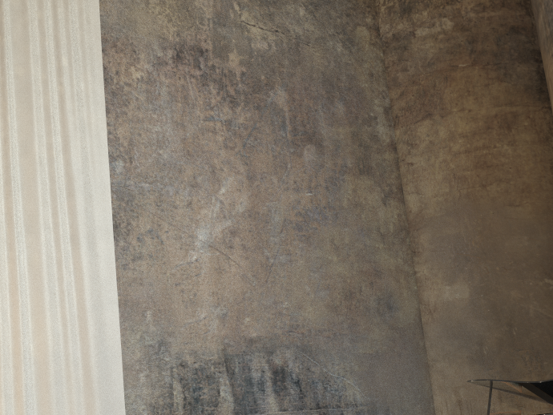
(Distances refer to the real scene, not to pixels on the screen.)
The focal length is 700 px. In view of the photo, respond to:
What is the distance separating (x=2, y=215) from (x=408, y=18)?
605 cm

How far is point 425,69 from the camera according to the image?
9.55m

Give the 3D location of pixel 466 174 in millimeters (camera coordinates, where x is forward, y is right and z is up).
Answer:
(8948, 2397, 420)

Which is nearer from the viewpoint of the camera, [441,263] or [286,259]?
[286,259]

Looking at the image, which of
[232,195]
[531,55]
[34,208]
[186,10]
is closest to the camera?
[34,208]

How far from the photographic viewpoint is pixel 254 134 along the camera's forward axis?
8223 mm

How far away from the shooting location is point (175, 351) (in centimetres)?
678

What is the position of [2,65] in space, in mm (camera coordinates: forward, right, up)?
(6722, -2430, 1237)

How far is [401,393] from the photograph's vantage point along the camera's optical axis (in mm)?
8077

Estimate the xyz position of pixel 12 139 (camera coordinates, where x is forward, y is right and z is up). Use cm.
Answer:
(651, -231, 57)

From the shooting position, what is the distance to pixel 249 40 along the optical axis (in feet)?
28.5

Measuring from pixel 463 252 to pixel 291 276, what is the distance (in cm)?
232

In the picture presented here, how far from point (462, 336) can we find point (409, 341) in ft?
2.09

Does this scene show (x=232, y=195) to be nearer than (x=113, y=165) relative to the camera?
No

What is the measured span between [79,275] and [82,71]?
6.72 ft

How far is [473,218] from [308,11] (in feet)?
11.0

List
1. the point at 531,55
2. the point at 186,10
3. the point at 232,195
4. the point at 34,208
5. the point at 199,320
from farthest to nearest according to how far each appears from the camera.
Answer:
the point at 531,55 > the point at 186,10 > the point at 232,195 > the point at 199,320 > the point at 34,208

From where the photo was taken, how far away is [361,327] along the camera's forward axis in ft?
26.5

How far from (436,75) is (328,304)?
11.6 ft

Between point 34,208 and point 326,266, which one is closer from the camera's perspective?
point 34,208

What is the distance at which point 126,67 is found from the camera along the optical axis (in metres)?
7.63

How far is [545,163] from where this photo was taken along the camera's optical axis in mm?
8918

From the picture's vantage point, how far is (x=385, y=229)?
883 centimetres
